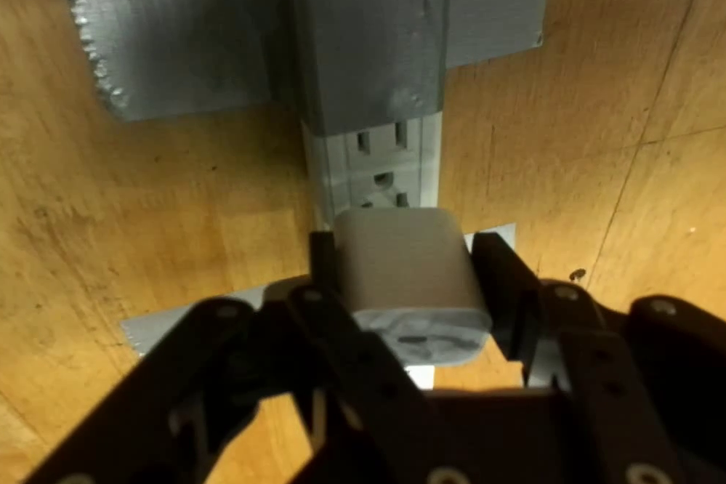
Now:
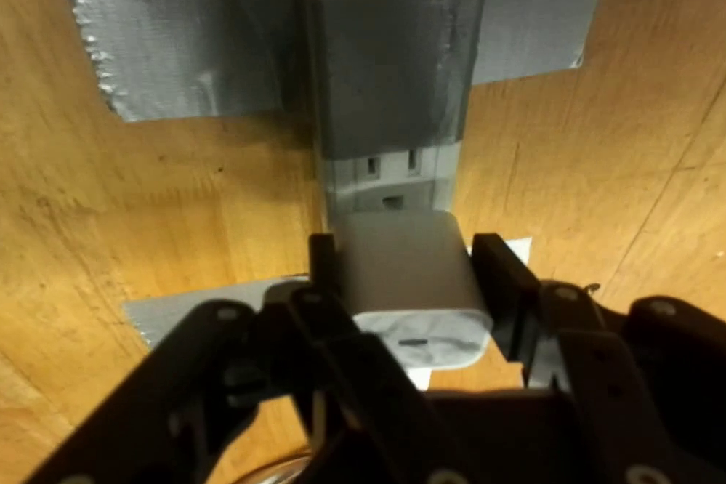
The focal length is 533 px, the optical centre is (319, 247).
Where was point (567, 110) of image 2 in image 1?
[534, 89]
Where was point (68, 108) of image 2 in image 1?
[66, 111]
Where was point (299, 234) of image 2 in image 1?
[294, 238]
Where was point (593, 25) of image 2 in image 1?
[547, 5]
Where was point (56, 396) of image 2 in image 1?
[51, 436]
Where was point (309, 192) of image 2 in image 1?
[302, 193]
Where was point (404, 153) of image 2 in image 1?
[390, 126]
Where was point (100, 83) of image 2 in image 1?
[97, 83]
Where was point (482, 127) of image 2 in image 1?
[458, 111]
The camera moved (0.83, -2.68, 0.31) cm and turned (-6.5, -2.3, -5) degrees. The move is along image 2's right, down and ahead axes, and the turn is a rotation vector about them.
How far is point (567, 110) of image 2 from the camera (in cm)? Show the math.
In image 1: (534, 89)
Lens distortion: small
Corrected for the turn = (534, 89) rotated by (6.5, 2.3, 5) degrees = (585, 39)
Parallax in y = 39 - 110 = -71 px
Pixels from centre = 39 - 247 = -208 px
Depth = (focal length * move down - pixels from centre * move ahead) / parallax = (533 * (-2.68) - (-208) * 0.31) / (-71) = (-1428.44 - (-64.48)) / (-71) = -1363.96 / (-71) = 19.2 cm
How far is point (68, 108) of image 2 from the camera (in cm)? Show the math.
In image 1: (66, 111)
Lens distortion: small
Corrected for the turn = (66, 111) rotated by (6.5, 2.3, 5) degrees = (98, 26)
Parallax in y = 26 - 108 = -82 px
Pixels from centre = 26 - 247 = -221 px
Depth = (focal length * move down - pixels from centre * move ahead) / parallax = (533 * (-2.68) - (-221) * 0.31) / (-82) = (-1428.44 - (-68.51)) / (-82) = -1359.93 / (-82) = 16.6 cm
